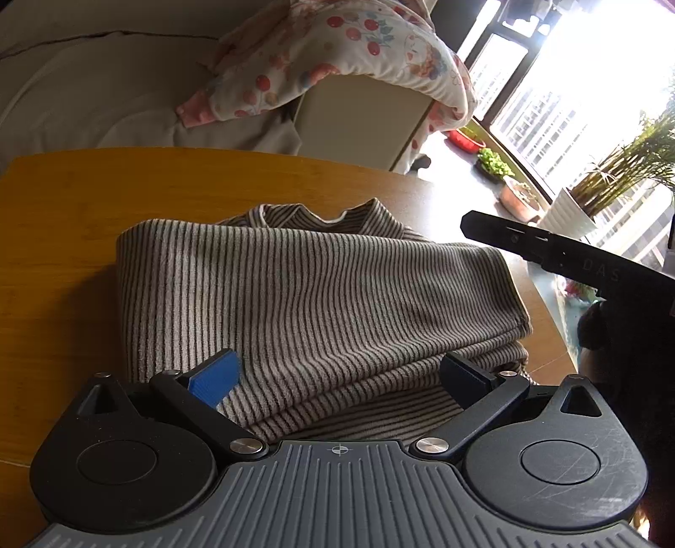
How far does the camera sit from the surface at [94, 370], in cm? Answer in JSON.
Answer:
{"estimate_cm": 12.8}
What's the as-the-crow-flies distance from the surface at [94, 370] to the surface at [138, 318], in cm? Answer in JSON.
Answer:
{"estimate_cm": 5.0}
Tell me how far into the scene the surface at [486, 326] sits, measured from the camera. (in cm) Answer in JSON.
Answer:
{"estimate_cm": 19.9}
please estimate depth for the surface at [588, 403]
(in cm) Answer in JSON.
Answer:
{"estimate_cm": 6.8}
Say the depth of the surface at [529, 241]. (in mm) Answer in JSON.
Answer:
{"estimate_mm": 146}
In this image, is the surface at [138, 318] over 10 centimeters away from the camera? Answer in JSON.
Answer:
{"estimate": true}
